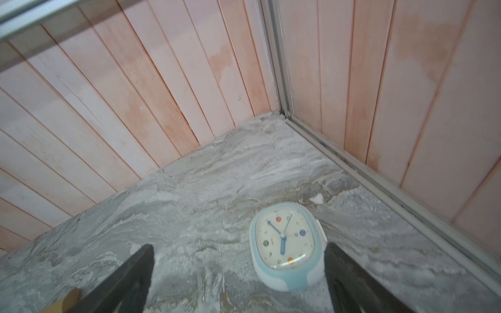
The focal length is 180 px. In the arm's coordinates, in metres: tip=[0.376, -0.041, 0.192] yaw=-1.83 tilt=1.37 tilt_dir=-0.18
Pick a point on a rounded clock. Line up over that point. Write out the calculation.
Rounded clock: pixel (287, 246)
Where the gripper would land: below the image
Gap right in the image ≈ 0.014 m
Gap up in the image ≈ 0.060 m
Image right, in the arm's axes = (cos(yaw), sin(yaw)) = (cos(-1.83), sin(-1.83)) = (-0.256, -0.967)
Image up, in the arm's axes = (-sin(yaw), cos(yaw)) = (0.967, -0.256)
Move = gap right × image right + gap up × image up = 0.014 × (-0.256, -0.967) + 0.060 × (0.967, -0.256) = (0.054, -0.029) m
New position = tip + move = (0.376, -0.041) + (0.054, -0.029) = (0.430, -0.070) m
Length of the move = √(0.054² + (-0.029)²) = 0.061 m
Already lined up (within 0.02 m)? 0.061 ≥ 0.02, so no
